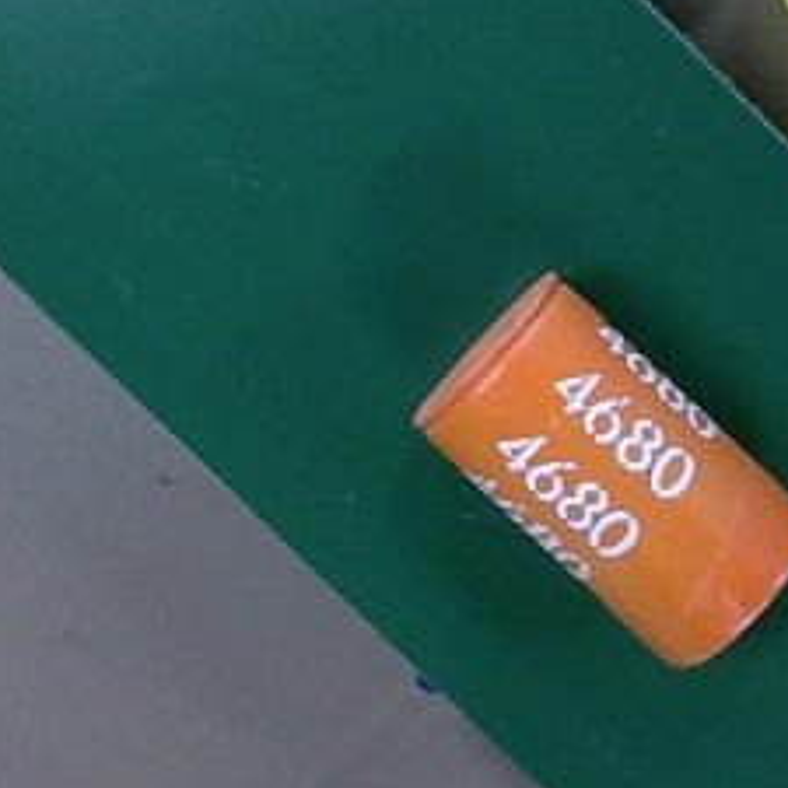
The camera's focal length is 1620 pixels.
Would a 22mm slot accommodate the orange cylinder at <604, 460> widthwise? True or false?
false
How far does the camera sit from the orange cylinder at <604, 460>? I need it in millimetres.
343mm
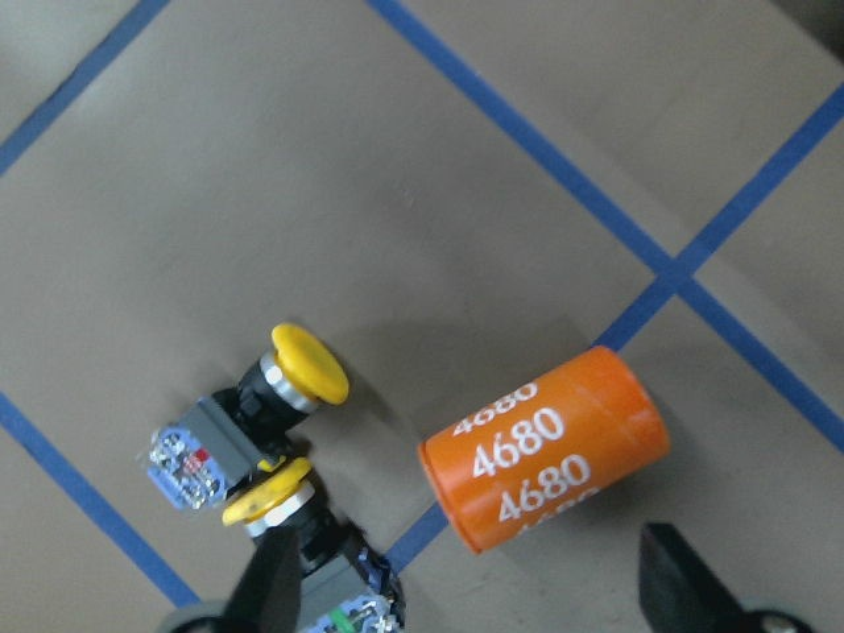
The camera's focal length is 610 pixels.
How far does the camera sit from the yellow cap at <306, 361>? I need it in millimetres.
223mm
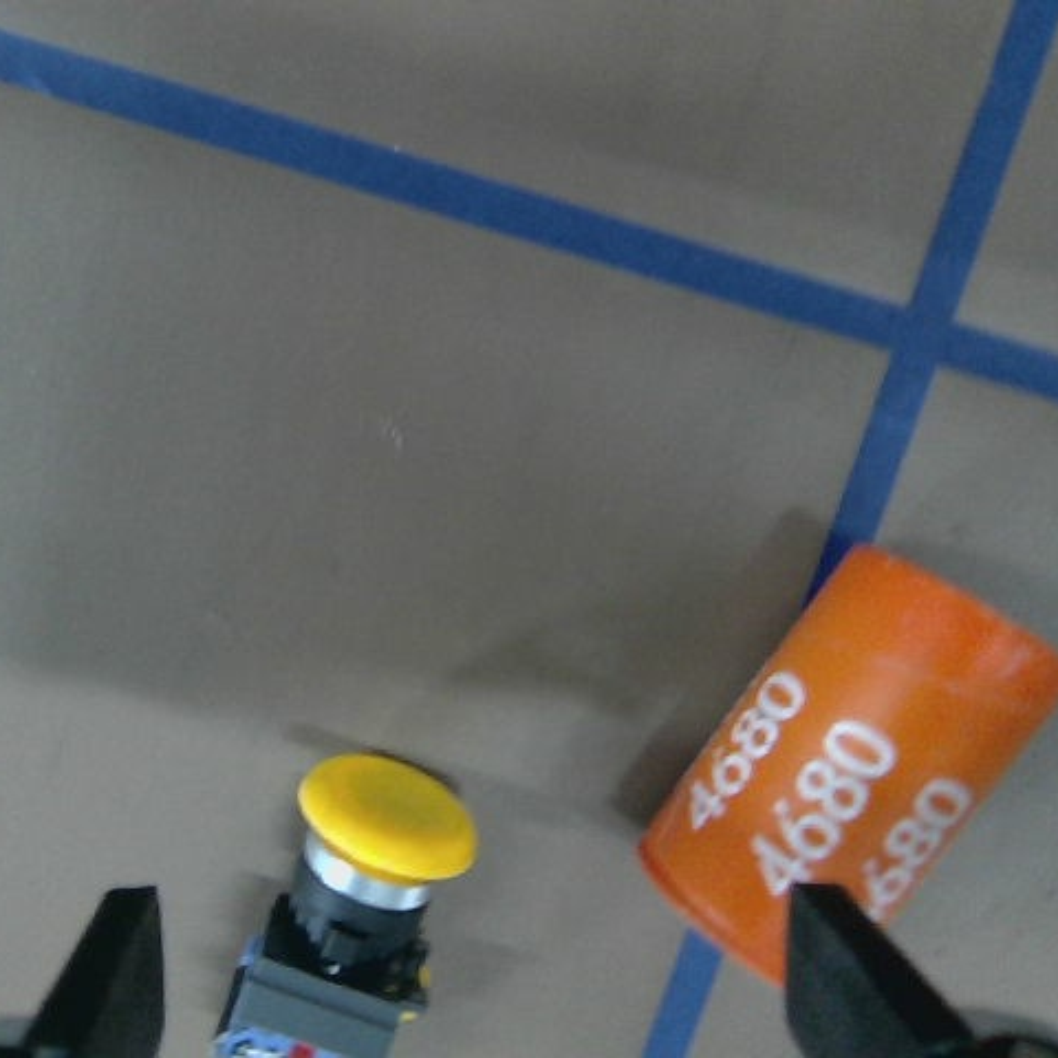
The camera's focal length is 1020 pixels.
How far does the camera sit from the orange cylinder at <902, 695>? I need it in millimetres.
184mm
